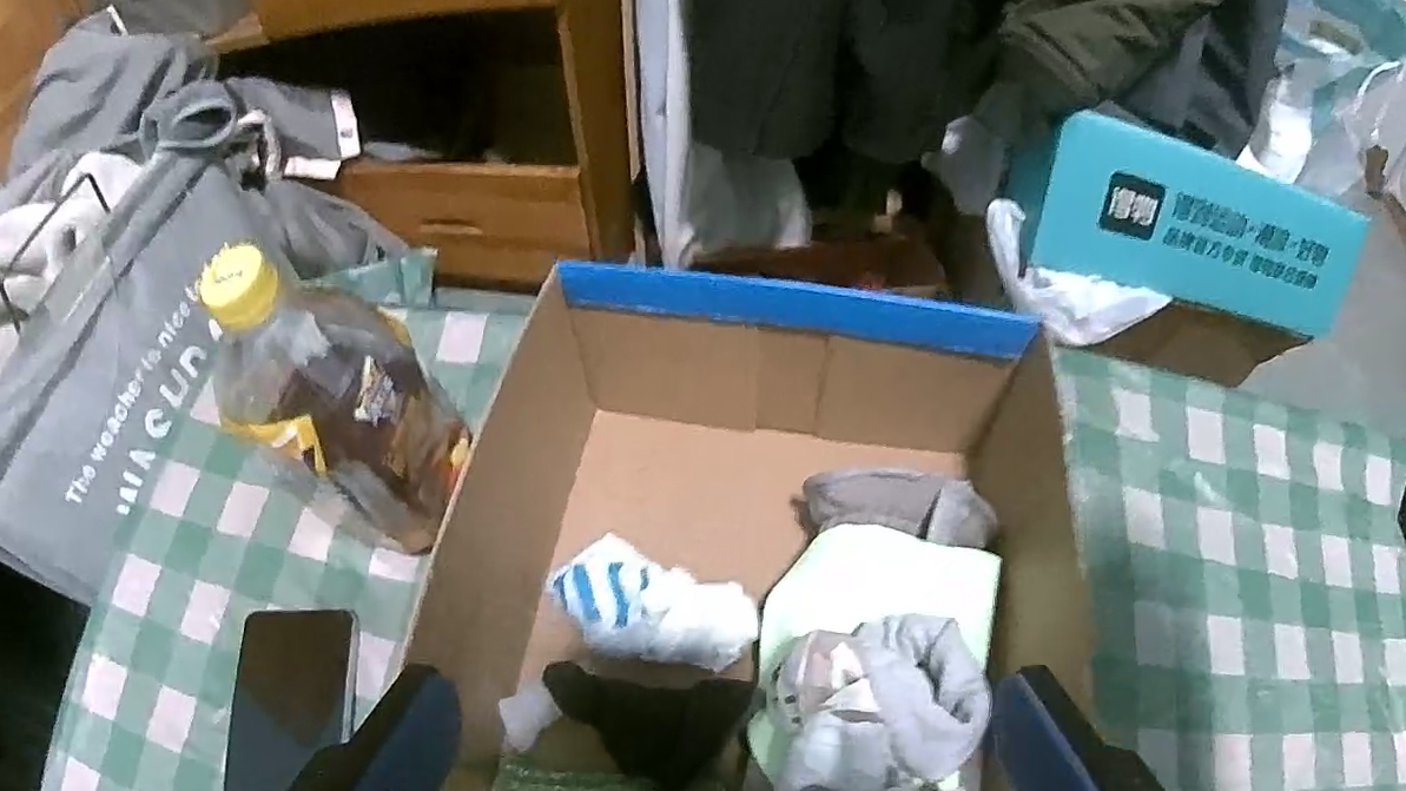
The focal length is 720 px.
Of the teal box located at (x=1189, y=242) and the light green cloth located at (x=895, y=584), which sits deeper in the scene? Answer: The more distant is the teal box.
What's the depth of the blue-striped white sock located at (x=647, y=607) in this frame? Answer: Depth: 0.299 meters.
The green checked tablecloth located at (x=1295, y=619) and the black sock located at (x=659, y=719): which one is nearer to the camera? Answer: Pretty sure it's the black sock.
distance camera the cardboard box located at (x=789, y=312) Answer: It's about 0.315 meters away.
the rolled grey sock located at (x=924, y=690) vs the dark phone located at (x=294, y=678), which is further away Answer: The dark phone.
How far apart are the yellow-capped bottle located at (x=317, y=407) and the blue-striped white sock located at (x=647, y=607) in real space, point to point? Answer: They're about 0.159 meters apart.
